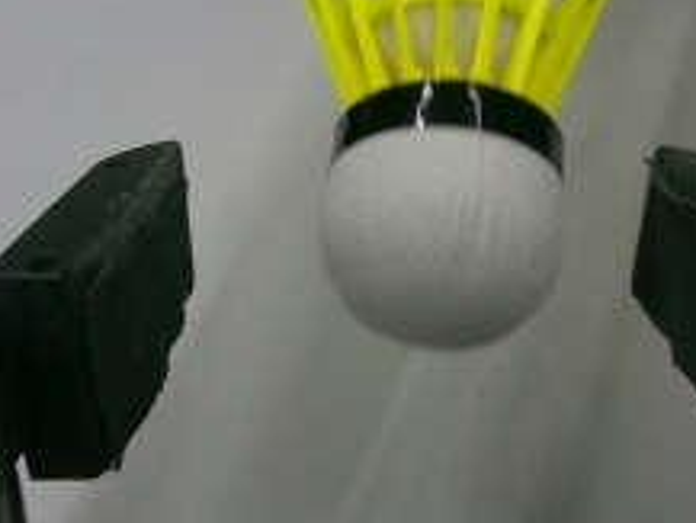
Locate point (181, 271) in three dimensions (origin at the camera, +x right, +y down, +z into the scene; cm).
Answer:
(-2.4, 0.1, 10.2)

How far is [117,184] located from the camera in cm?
9.4

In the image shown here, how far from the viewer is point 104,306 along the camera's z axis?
0.257 ft

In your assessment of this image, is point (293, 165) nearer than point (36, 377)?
No

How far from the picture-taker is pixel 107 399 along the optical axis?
80 millimetres

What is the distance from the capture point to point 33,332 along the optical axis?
7.4 centimetres

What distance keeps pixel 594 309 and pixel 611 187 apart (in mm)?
32

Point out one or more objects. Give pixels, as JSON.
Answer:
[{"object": "cork", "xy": [444, 232]}]

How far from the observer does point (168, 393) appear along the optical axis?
155mm

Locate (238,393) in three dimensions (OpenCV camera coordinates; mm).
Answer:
(-23, 28, 151)

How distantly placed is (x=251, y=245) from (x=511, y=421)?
74 millimetres

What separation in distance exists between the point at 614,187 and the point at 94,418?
12.5 centimetres

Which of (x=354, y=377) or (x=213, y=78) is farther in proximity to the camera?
(x=213, y=78)

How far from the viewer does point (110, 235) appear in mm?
82

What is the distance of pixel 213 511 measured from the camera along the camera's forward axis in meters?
0.139

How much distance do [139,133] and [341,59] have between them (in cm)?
13.0

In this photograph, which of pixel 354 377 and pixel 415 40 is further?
pixel 354 377

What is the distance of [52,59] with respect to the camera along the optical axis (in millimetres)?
228
